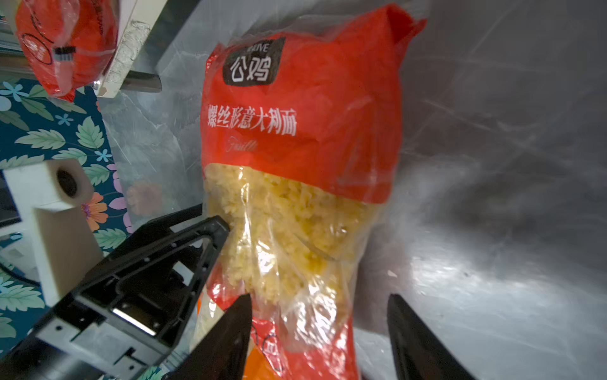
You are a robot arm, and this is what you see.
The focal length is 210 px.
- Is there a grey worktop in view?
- Yes.
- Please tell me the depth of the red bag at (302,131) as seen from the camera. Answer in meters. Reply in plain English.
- Close to 0.105 meters.
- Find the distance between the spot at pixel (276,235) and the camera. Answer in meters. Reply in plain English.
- Roughly 0.121 meters.
